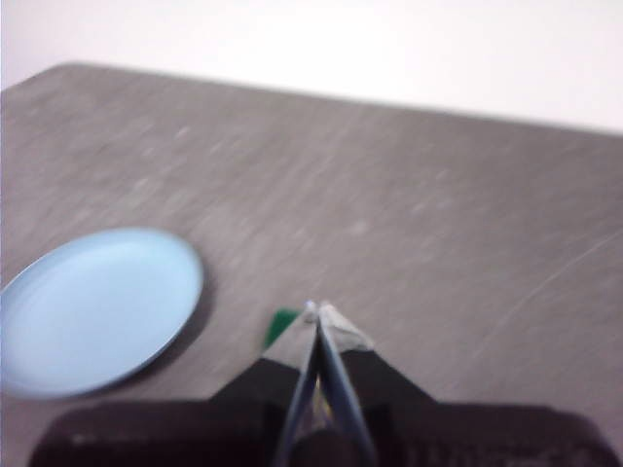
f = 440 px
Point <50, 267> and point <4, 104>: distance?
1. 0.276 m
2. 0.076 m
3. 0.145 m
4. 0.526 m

4

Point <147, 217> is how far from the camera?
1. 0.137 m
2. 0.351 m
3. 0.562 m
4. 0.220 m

3

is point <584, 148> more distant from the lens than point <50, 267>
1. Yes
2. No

1

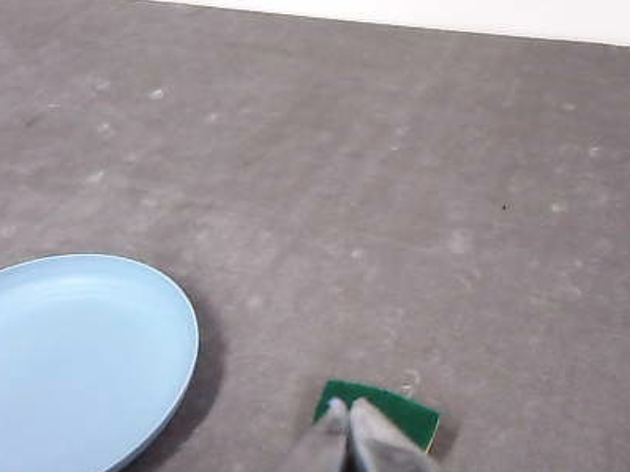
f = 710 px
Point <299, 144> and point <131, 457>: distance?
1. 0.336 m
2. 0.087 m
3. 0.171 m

1

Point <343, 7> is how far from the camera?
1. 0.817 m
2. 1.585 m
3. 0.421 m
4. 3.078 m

1

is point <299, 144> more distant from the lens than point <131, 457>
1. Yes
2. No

1

